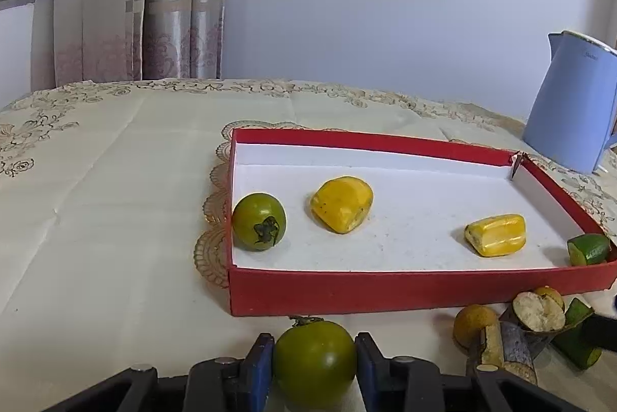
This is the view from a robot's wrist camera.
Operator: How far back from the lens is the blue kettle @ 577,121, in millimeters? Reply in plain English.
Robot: In camera coordinates, the blue kettle @ 577,121 has a depth of 493 millimeters.
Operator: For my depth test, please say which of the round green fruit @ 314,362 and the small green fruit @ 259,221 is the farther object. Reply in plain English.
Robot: Of the round green fruit @ 314,362 and the small green fruit @ 259,221, the one with the larger depth is the small green fruit.
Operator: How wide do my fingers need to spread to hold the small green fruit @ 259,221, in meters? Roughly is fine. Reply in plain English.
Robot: The breadth of the small green fruit @ 259,221 is about 0.03 meters.
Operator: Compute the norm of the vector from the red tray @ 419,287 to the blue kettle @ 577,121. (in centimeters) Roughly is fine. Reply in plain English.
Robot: The red tray @ 419,287 and the blue kettle @ 577,121 sit about 53 centimeters from each other.
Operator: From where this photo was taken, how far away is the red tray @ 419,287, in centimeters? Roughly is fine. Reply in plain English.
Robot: Along the camera's viewing axis, the red tray @ 419,287 is 20 centimeters out.
